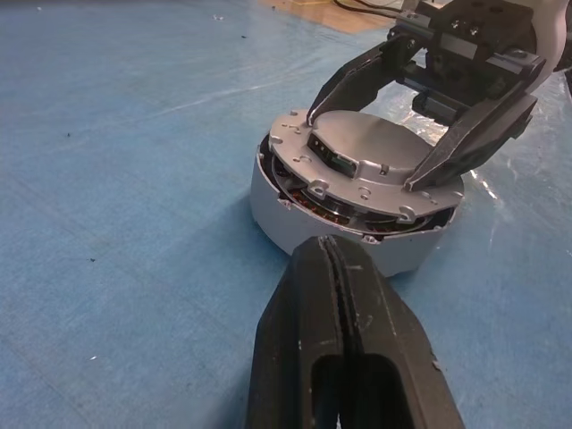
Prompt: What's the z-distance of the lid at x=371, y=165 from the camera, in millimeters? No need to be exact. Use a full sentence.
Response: From where the picture was taken, the lid at x=371, y=165 is about 144mm away.

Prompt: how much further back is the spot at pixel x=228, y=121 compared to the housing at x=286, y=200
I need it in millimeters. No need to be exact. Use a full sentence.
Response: Measured from the camera, the spot at pixel x=228, y=121 sits behind the housing at x=286, y=200 by 115mm.

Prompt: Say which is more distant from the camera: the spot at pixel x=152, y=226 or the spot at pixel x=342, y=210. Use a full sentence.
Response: As for the spot at pixel x=152, y=226 and the spot at pixel x=342, y=210, the farther away is the spot at pixel x=152, y=226.

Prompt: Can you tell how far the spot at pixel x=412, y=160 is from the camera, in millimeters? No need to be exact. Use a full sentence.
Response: Seen from the camera, the spot at pixel x=412, y=160 lies at a depth of 154mm.

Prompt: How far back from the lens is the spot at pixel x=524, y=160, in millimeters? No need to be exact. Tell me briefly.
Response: The depth of the spot at pixel x=524, y=160 is 317mm.

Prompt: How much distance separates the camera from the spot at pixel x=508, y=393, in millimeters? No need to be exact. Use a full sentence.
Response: From the viewpoint of this photo, the spot at pixel x=508, y=393 is 133mm away.

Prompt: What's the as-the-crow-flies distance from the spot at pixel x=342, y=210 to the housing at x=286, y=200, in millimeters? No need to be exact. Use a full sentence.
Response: Going straight from the spot at pixel x=342, y=210 to the housing at x=286, y=200 covers 23mm.

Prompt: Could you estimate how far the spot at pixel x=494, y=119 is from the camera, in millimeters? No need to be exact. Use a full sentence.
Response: The camera sees the spot at pixel x=494, y=119 at a depth of 150mm.

